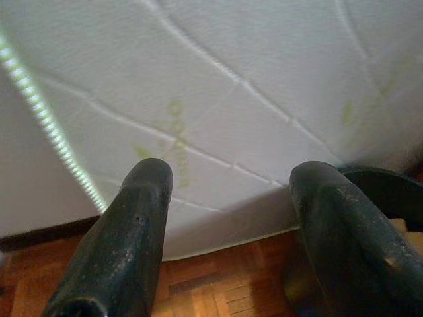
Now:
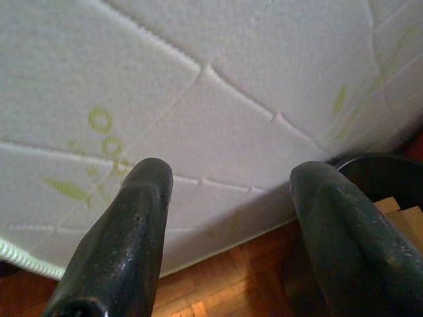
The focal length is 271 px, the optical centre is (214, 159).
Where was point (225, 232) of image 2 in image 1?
[247, 221]
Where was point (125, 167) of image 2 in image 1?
[182, 144]
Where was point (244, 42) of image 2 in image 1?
[269, 66]
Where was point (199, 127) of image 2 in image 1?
[235, 121]
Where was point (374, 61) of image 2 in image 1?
[373, 85]
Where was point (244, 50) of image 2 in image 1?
[269, 71]
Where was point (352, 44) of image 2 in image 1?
[351, 71]
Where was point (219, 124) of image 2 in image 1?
[249, 121]
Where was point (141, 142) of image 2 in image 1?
[195, 127]
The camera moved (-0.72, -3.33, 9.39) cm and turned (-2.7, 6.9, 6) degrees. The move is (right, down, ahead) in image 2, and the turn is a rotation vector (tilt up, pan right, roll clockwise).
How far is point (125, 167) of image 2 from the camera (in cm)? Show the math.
Match in image 1: (182, 144)
Lens distortion: small
With the camera's turn undone = (182, 144) rotated by (2.7, -6.9, -6) degrees = (146, 136)
Shift in y = 136 − 167 = -31 px
Pixels from centre = 136 − 159 = -23 px
Depth = (focal length × move down − pixels from centre × move ahead) ÷ shift = (271 × (-3.33) − (-23) × 9.39) ÷ (-31) = (-902.43 − (-215.97)) ÷ (-31) = -686.46 ÷ (-31) = 22.1 cm
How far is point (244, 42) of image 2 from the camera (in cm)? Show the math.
Match in image 1: (269, 66)
Lens distortion: small
With the camera's turn undone = (269, 66) rotated by (2.7, -6.9, -6) degrees = (226, 49)
Shift in x = 226 − 244 = -18 px
Pixels from centre = 226 − 214 = 12 px
Depth = (focal length × move right − pixels from centre × move ahead) ÷ shift = (271 × (-0.72) − 12 × 9.39) ÷ (-18) = (-195.12 − 112.68) ÷ (-18) = -307.8 ÷ (-18) = 17.1 cm
